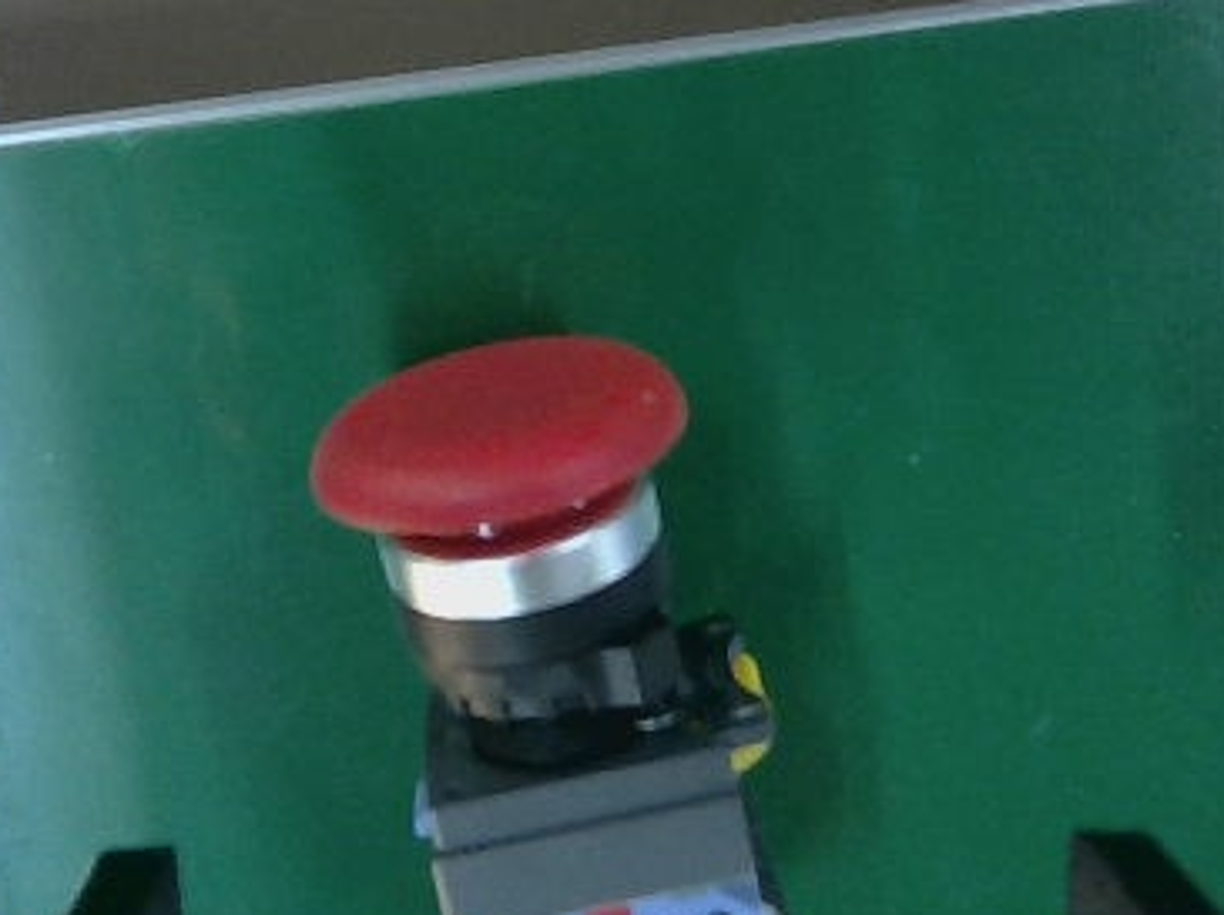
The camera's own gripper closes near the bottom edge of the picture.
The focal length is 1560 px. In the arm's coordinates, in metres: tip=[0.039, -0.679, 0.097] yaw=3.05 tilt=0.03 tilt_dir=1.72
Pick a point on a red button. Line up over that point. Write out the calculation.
Red button: at (497, 437)
Where the gripper would land: (614, 879)
Offset right in the image ≈ -0.011 m
Offset up in the image ≈ 0.046 m
Image right, in the arm's axes = (cos(yaw), sin(yaw)) = (cos(3.05), sin(3.05)) = (-0.996, 0.091)
Image up, in the arm's axes = (-sin(yaw), cos(yaw)) = (-0.091, -0.996)
Move = offset right × image right + offset up × image up = -0.011 × (-0.996, 0.091) + 0.046 × (-0.091, -0.996) = (0.007, -0.047) m
Goal = tip + move = (0.039, -0.679) + (0.007, -0.047) = (0.046, -0.726) m
Length of the move = √(0.007² + (-0.047)²) = 0.048 m
Lined up to begin with (within 0.02 m)? 0.048 ≥ 0.02, so no
